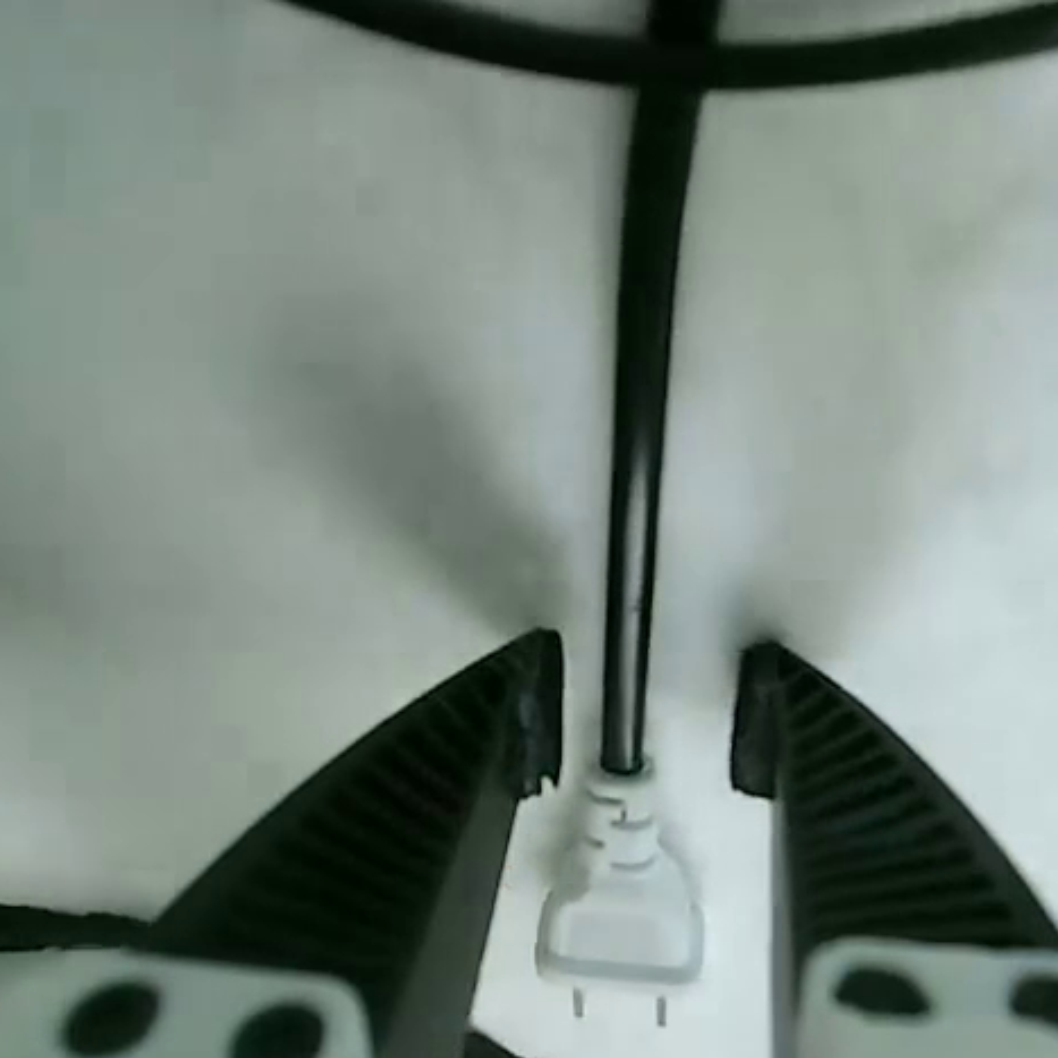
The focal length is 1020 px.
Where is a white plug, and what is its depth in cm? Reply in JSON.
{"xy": [621, 923], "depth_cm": 13.3}
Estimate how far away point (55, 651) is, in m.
0.13
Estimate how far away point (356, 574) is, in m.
0.12
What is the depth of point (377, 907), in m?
0.09
